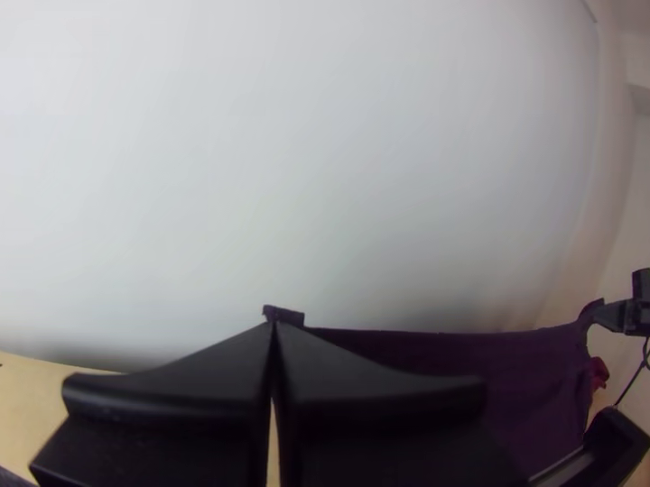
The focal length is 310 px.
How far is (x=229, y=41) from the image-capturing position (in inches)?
12.83

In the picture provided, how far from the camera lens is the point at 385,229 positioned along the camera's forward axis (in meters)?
0.516

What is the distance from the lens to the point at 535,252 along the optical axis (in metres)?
0.770

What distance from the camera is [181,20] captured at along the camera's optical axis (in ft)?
0.956

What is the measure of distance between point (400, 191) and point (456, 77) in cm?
24.2

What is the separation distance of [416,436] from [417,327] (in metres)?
0.655

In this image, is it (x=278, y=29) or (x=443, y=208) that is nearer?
(x=278, y=29)

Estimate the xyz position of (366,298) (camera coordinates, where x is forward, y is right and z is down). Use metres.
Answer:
(0.556, 0.077, 0.099)

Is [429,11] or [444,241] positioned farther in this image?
[444,241]

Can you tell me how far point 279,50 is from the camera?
1.160 feet

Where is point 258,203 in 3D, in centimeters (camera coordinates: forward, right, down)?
(41.8, -9.0, -5.5)

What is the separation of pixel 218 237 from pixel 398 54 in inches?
15.48

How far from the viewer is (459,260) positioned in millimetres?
622

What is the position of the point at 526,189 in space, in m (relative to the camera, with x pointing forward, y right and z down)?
(0.648, 0.507, -0.131)

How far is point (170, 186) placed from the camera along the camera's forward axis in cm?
36.4

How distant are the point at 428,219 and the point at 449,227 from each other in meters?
0.062

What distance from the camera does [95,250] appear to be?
0.348 meters

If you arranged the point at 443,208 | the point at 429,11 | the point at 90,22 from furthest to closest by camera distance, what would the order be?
the point at 443,208, the point at 429,11, the point at 90,22

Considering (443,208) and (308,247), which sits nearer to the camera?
(308,247)

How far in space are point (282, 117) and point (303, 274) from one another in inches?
9.37

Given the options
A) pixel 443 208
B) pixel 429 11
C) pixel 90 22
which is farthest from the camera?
pixel 443 208

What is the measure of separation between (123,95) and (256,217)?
0.823ft

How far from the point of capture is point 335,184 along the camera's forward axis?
45.2 cm
